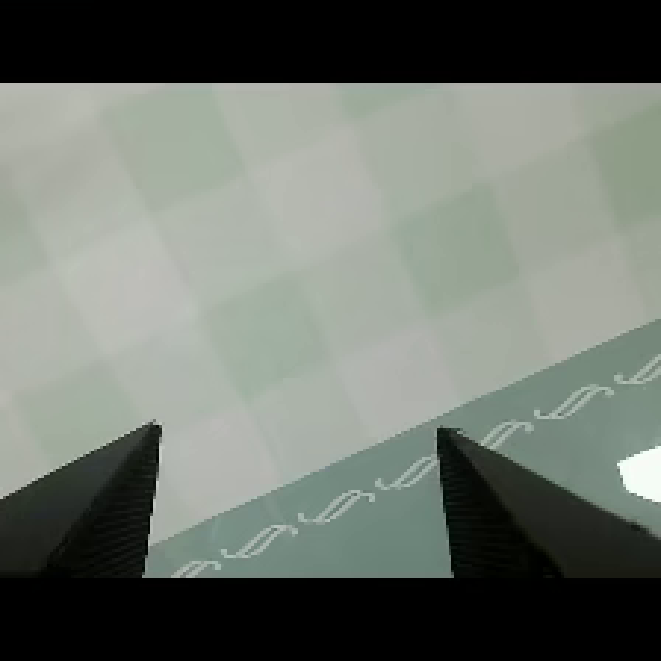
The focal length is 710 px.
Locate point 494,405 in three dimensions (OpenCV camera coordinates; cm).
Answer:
(7.5, 2.6, 28.5)

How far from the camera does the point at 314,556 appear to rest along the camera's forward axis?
296 mm

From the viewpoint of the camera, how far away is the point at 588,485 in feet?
0.971

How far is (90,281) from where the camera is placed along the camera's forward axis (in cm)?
26.2

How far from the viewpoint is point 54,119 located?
0.246 m

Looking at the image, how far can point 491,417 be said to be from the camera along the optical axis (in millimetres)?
286

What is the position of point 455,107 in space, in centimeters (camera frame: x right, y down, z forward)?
(5.3, -8.4, 25.4)

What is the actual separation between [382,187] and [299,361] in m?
0.073

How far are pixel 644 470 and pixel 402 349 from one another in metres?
0.117

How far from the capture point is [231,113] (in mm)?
249

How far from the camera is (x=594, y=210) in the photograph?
0.267 meters

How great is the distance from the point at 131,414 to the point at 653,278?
21.0 cm

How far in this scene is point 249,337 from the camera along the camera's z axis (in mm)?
271

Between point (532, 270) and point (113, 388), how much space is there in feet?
0.547

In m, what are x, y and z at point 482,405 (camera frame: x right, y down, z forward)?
(0.070, 0.026, 0.284)

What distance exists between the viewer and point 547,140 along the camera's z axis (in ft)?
0.849

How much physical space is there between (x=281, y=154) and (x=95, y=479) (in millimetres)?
181
